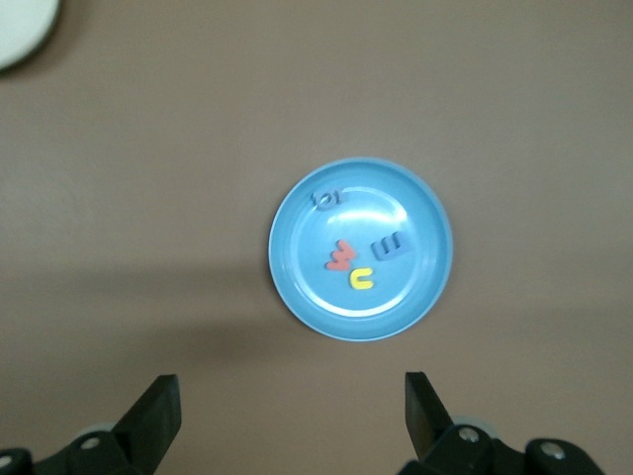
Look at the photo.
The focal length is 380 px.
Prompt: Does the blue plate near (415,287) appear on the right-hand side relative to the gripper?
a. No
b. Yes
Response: b.

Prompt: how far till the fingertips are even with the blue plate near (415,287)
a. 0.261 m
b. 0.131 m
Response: a.

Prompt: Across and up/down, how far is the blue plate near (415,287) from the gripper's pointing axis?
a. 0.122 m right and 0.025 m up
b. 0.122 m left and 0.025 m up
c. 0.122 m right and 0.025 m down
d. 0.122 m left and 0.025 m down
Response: c.

